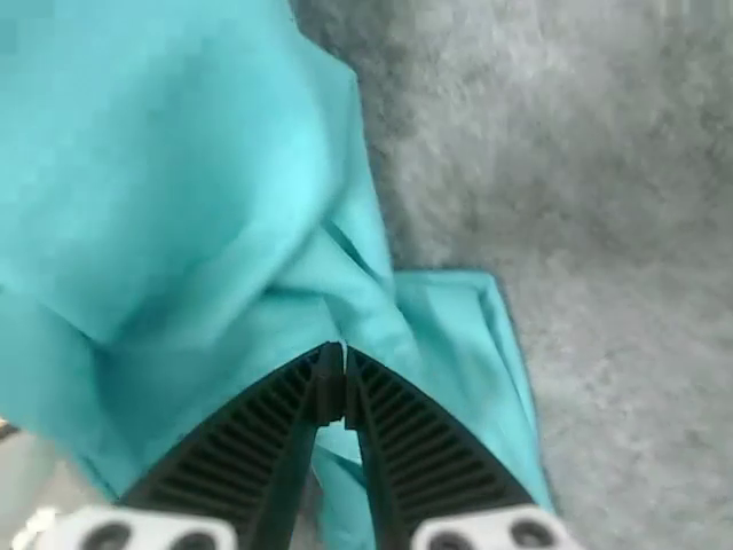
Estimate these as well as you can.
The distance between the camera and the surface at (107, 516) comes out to 73 millimetres.
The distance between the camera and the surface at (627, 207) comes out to 157 millimetres.
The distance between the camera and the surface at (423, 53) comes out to 145 millimetres.
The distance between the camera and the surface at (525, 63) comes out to 144 millimetres.
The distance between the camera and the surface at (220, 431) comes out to 97 millimetres.
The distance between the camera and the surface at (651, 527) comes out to 202 millimetres.
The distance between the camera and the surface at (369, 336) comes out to 149 millimetres.
